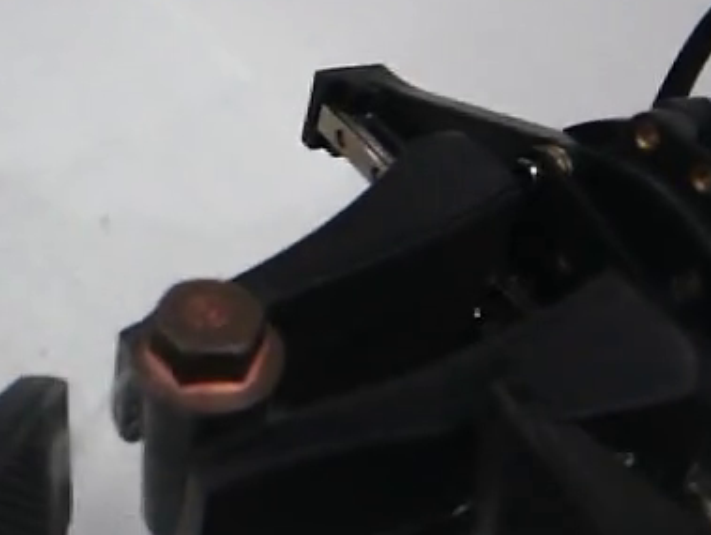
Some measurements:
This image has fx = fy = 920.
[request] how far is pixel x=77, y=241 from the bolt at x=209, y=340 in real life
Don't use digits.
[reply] Fifteen inches
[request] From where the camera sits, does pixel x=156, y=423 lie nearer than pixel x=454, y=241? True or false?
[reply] True
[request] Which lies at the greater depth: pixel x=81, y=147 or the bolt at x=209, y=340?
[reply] Pixel x=81, y=147
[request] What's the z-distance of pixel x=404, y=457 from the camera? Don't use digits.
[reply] Five inches
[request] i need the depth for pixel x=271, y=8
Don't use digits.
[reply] Twenty-nine inches
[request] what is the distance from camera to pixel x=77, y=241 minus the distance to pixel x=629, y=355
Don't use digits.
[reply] Thirteen inches
